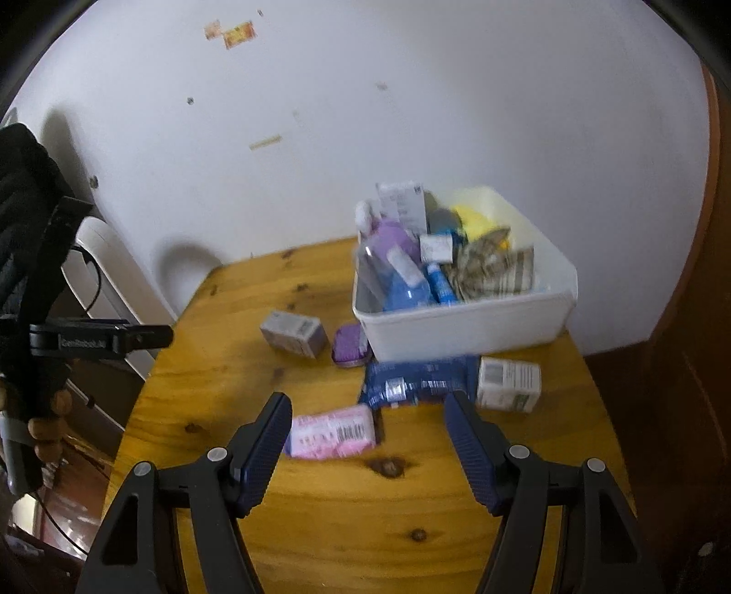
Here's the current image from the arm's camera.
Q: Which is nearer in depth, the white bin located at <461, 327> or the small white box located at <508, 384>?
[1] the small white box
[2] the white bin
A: [1] the small white box
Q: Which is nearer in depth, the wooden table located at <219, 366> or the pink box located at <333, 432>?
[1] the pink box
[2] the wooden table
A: [1] the pink box
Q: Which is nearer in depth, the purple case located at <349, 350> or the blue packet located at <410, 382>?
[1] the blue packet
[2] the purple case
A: [1] the blue packet
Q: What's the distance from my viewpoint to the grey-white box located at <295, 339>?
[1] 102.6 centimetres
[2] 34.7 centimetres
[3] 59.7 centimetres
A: [2] 34.7 centimetres
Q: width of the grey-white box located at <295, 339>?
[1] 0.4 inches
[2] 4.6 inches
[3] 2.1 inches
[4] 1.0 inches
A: [3] 2.1 inches
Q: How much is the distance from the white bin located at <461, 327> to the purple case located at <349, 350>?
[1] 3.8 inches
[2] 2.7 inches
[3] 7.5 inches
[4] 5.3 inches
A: [4] 5.3 inches
